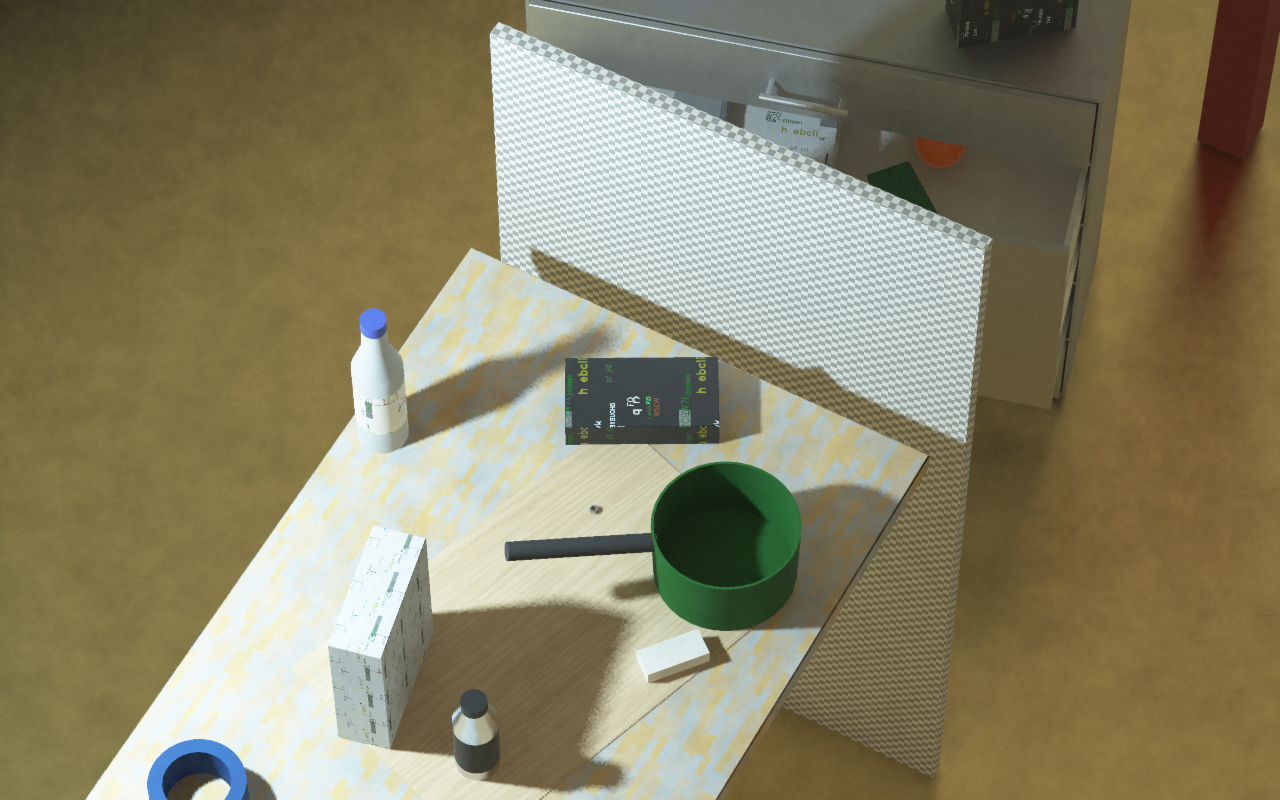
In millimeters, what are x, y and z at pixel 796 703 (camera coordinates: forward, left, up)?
(6293, -208, -404)

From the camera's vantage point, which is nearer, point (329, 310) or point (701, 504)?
point (701, 504)

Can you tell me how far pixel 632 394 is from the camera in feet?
17.984

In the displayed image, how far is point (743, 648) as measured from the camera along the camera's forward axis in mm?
5337

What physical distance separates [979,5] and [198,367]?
4.265ft

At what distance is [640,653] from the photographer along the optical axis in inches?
209.10

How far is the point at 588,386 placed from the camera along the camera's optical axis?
5488 mm

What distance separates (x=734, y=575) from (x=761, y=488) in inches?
4.09

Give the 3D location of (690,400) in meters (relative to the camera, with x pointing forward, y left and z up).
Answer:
(5.477, -0.059, -0.001)

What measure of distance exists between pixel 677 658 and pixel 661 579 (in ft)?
0.307

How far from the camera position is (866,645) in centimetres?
607.5

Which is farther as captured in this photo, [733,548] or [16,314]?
[16,314]

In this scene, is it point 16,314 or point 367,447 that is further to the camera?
point 16,314

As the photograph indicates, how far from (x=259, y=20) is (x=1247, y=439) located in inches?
62.43

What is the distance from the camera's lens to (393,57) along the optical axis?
692.5cm

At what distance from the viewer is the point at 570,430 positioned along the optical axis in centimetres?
546.3

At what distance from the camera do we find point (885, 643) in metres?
6.046
